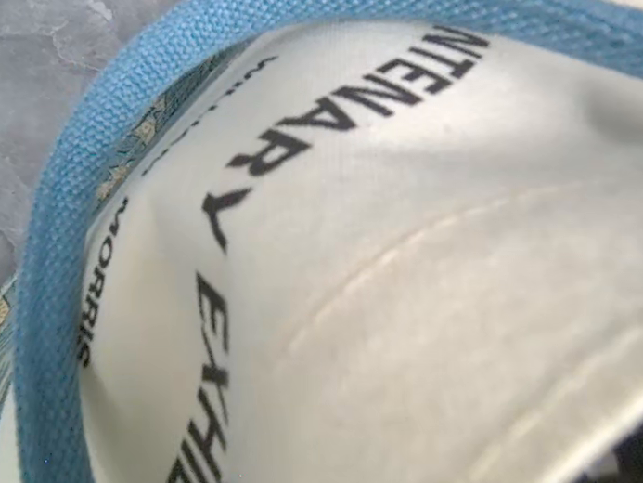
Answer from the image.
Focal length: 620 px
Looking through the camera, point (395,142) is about 10 centimetres away.
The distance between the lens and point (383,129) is 10 centimetres.
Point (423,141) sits 10 centimetres from the camera.
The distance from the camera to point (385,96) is 11 centimetres.
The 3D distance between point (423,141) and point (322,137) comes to 2 centimetres.
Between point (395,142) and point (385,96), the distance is 1 centimetre.
